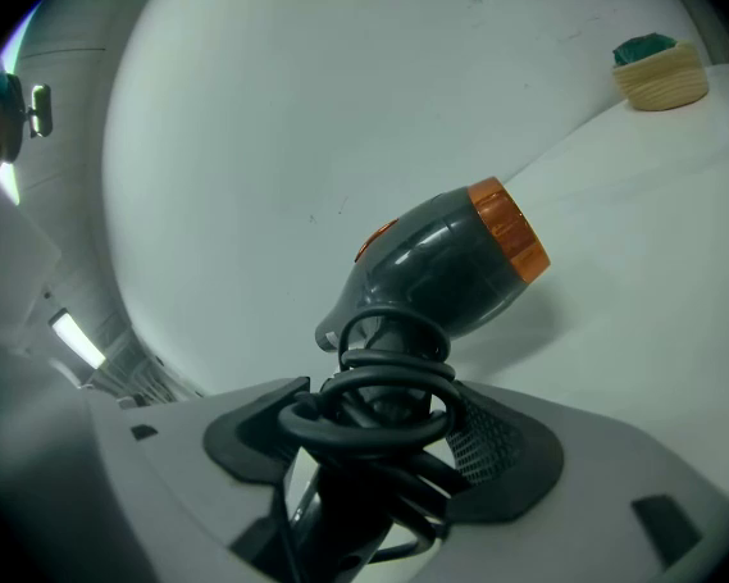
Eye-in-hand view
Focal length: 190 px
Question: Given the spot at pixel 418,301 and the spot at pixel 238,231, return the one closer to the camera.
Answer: The spot at pixel 418,301

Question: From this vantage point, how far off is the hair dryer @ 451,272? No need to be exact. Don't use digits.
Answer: Ten centimetres

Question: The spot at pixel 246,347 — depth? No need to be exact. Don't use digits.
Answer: Eighty-three centimetres

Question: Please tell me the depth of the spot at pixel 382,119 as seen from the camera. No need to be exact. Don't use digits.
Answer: Twenty-eight centimetres

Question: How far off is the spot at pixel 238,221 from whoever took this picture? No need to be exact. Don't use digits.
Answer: Forty-six centimetres

